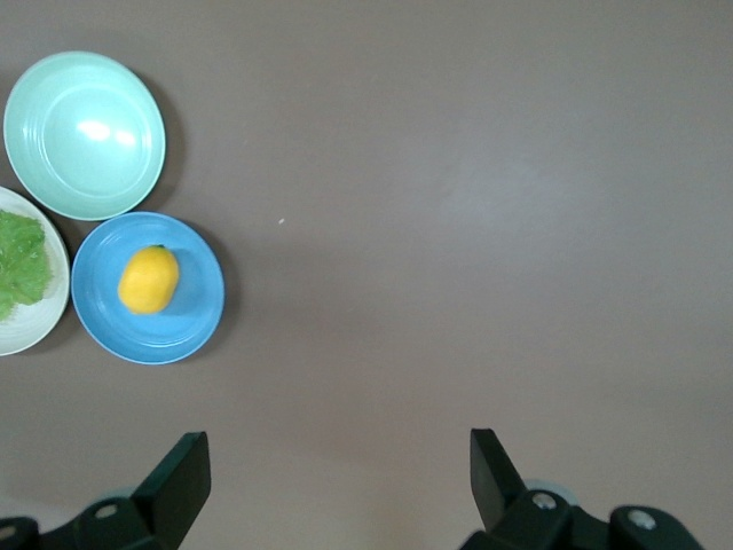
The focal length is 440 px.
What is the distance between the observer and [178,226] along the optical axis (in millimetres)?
553

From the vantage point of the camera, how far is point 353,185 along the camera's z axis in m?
0.561

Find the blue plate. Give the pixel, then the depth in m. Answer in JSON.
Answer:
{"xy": [199, 311], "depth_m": 0.582}

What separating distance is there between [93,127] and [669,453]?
34.33 inches

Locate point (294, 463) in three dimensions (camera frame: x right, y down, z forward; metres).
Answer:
(-0.104, 0.261, 0.618)

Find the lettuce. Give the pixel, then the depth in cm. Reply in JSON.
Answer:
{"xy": [22, 264], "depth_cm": 56.8}

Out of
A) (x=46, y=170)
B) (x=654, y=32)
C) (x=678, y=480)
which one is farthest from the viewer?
(x=678, y=480)

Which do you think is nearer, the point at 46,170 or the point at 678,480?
the point at 46,170

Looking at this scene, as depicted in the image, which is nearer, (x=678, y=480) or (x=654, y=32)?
(x=654, y=32)

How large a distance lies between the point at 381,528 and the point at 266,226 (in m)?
0.454

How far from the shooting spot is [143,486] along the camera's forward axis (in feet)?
0.380

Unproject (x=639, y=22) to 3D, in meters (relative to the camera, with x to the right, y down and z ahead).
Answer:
(0.321, -0.303, 0.522)

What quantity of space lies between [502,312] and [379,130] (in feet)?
0.920

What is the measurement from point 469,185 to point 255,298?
12.27 inches

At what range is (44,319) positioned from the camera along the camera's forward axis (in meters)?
0.583

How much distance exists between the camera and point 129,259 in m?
0.577

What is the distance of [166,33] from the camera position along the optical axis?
54.1cm

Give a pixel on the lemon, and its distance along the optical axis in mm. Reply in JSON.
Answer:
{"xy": [149, 281], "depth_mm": 523}

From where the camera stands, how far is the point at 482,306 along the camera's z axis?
1.895 feet

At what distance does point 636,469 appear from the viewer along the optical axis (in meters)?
0.603
